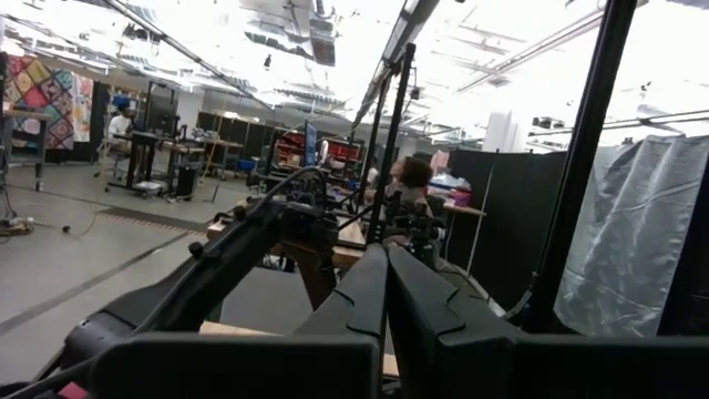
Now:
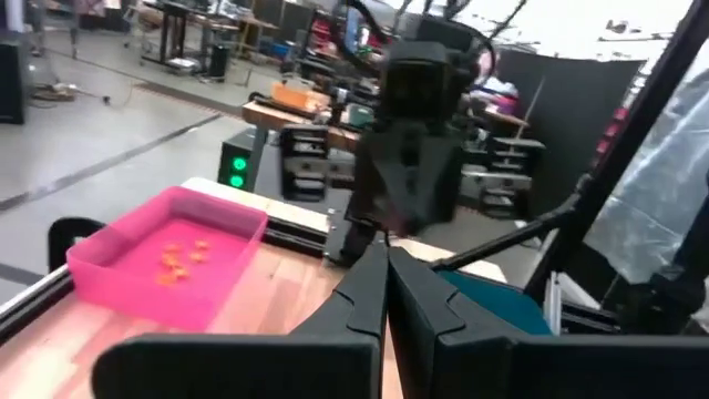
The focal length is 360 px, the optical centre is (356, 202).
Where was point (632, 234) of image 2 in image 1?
[605, 311]
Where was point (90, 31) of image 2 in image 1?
[56, 164]
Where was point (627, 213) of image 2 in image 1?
[596, 290]
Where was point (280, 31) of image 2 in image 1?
[246, 148]
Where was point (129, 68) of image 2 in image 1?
[93, 195]
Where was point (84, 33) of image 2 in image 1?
[50, 166]
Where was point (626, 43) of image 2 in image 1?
[553, 137]
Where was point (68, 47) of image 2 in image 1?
[31, 180]
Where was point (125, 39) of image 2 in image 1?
[95, 168]
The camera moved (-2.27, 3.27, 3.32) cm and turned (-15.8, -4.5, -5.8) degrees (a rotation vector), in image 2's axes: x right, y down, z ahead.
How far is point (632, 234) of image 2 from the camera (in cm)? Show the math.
In image 1: (605, 311)
Lens distortion: small
Corrected for the turn = (605, 311) rotated by (15.8, 4.5, 5.8) degrees = (626, 238)
Disparity in x = 626 − 632 = -6 px, too small to triangulate
Depth by eye ≈ 224.6 cm
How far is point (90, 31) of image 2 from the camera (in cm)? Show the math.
In image 1: (56, 164)
Lens distortion: small
Corrected for the turn = (56, 164) rotated by (15.8, 4.5, 5.8) degrees = (90, 33)
Disparity in y = 33 − 31 = 2 px, too small to triangulate
Depth by eye ≈ 543.2 cm
